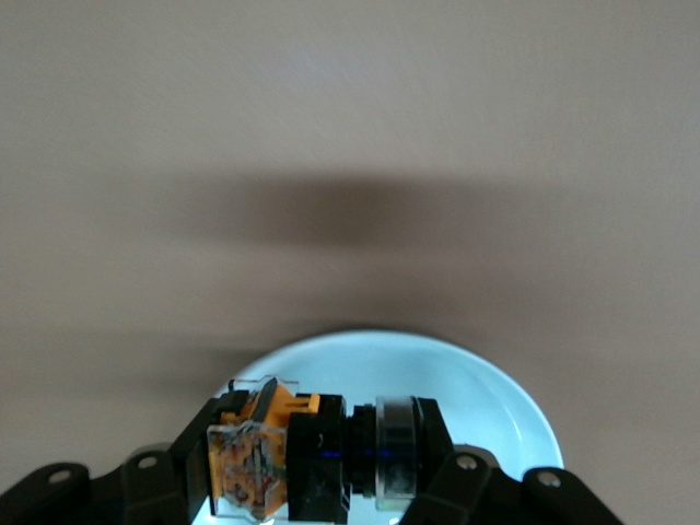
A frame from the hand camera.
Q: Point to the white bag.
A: There isn't a white bag in this view.
Q: closer one? the spot at 619,509 / the spot at 333,55
A: The spot at 333,55.
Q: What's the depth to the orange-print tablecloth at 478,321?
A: The camera can't see the orange-print tablecloth from here.
Q: Where in the image do you see the orange switch, and how far from the camera (in centimetres)?
A: 257,470, 12.7 cm
Q: Locate the light blue plate and estimate the distance from the camera (centimetres).
A: 482,394, 20.8 cm
